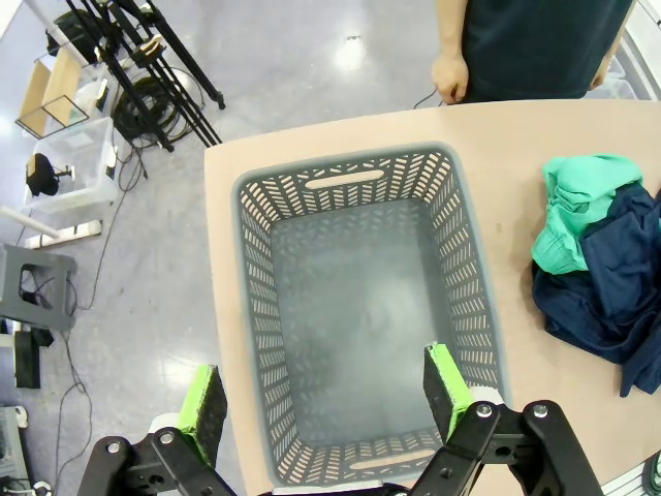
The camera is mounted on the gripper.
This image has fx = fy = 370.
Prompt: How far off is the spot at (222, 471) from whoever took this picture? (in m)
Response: The camera is separated from the spot at (222, 471) by 1.19 m.

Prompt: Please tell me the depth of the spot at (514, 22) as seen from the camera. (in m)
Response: Measured from the camera, the spot at (514, 22) is 0.50 m away.

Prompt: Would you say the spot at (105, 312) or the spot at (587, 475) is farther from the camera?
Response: Ranking the spot at (105, 312) and the spot at (587, 475) by depth, the farther comes out as the spot at (105, 312).

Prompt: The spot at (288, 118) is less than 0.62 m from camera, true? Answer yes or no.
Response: no

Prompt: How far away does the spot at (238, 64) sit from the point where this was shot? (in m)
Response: The spot at (238, 64) has a depth from the camera of 1.58 m.

